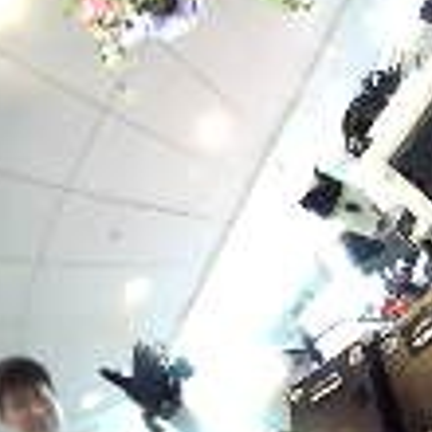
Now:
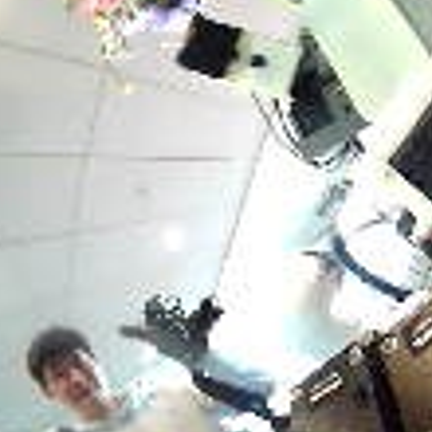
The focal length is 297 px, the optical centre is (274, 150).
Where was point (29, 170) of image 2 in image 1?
[10, 193]
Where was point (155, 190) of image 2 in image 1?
[127, 234]
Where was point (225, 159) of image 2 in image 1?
[199, 213]
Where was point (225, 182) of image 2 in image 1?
[197, 237]
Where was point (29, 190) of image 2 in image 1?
[6, 212]
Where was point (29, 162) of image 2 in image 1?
[11, 185]
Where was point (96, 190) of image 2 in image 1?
[71, 225]
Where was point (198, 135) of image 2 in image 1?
[180, 187]
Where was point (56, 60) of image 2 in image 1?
[58, 91]
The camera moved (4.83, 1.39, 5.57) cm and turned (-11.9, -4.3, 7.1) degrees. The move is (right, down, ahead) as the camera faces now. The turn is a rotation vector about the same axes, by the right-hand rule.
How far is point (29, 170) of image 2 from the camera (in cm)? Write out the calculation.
Match in image 1: (10, 193)
Lens distortion: too large to triangulate
Estimated depth ≈ 144.0 cm
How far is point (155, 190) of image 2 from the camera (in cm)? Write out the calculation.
Match in image 1: (127, 234)
Lens distortion: too large to triangulate
Estimated depth ≈ 241.9 cm
